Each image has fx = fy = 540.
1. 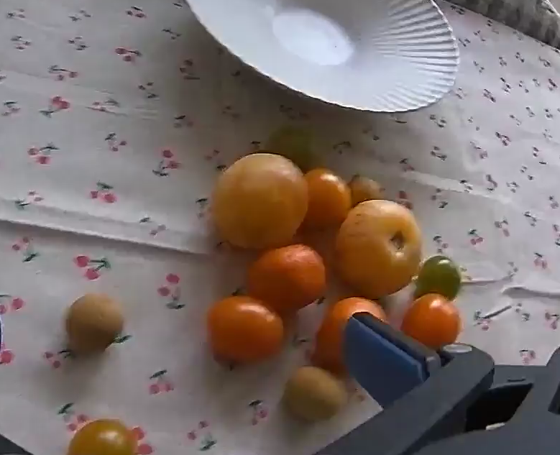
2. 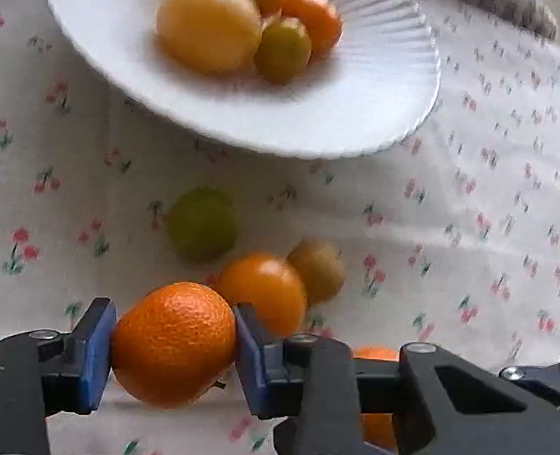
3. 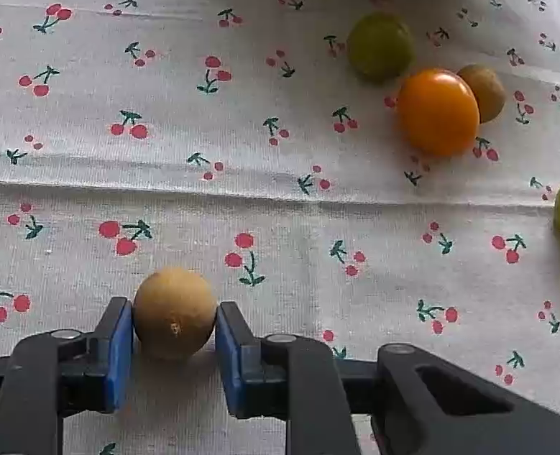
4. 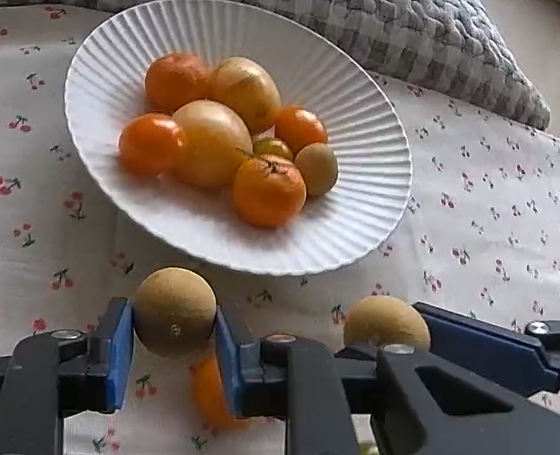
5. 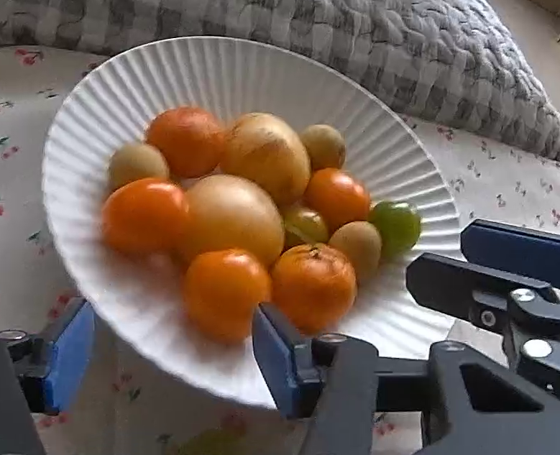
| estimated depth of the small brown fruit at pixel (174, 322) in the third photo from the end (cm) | 13.8 |
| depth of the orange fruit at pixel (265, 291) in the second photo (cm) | 18.8 |
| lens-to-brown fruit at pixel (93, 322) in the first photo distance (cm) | 21.9 |
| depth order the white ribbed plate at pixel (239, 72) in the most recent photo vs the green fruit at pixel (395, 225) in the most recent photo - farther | white ribbed plate |
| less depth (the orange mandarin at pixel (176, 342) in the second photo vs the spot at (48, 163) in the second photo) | orange mandarin at pixel (176, 342) in the second photo |
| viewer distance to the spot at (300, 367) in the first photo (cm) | 26.2 |
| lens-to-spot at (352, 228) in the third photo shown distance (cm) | 19.4 |
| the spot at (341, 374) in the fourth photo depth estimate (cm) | 9.9 |
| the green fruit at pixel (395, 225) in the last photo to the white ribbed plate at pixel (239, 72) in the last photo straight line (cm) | 12.3 |
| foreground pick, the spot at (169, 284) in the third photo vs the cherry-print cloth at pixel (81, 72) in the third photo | spot at (169, 284) in the third photo |
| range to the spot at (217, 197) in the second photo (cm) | 20.4 |
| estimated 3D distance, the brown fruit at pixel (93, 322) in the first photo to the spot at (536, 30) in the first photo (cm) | 54.1 |
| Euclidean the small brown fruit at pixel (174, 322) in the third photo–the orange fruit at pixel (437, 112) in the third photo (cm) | 12.6 |
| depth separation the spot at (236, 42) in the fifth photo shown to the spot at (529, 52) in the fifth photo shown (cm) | 135.2 |
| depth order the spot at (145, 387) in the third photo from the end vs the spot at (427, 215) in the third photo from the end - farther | spot at (427, 215) in the third photo from the end |
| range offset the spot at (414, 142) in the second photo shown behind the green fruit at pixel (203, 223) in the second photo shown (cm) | 9.7 |
